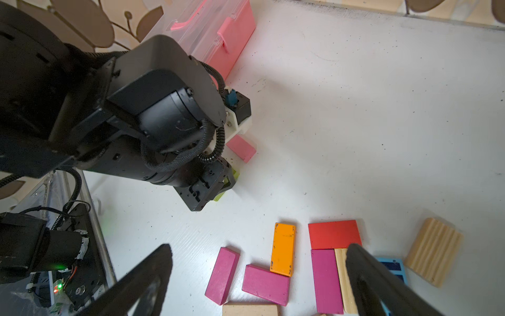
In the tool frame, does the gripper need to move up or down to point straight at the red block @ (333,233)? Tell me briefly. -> Move the gripper down.
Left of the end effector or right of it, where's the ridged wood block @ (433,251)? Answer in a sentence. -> To reach the ridged wood block @ (433,251), the hand has to go right.
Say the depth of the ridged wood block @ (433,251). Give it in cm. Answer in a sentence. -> The distance from the camera to the ridged wood block @ (433,251) is 19.4 centimeters.
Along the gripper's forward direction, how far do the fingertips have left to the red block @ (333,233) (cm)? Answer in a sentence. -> The forward distance from the fingertips along the gripper's axis to the red block @ (333,233) is 10.0 centimeters.
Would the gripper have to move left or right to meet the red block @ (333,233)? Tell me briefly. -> Measured against the claw, the red block @ (333,233) lies right.
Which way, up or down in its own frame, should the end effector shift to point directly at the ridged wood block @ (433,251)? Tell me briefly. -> Go down.
